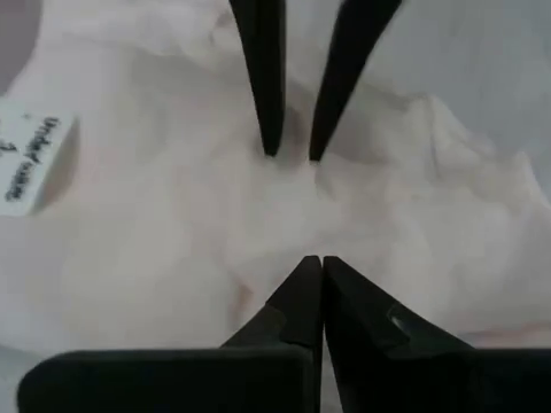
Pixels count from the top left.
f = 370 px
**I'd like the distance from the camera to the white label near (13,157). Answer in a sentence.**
Looking through the camera, the white label near (13,157) is about 13.6 centimeters away.

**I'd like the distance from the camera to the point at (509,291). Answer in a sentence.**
Looking through the camera, the point at (509,291) is about 12.0 centimeters away.

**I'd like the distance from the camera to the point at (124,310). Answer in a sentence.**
Looking through the camera, the point at (124,310) is about 11.6 centimeters away.

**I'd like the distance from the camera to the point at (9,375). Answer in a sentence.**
Looking through the camera, the point at (9,375) is about 11.4 centimeters away.

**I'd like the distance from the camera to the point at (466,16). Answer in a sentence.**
Looking through the camera, the point at (466,16) is about 21.5 centimeters away.

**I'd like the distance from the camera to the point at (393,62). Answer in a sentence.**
Looking through the camera, the point at (393,62) is about 19.5 centimeters away.

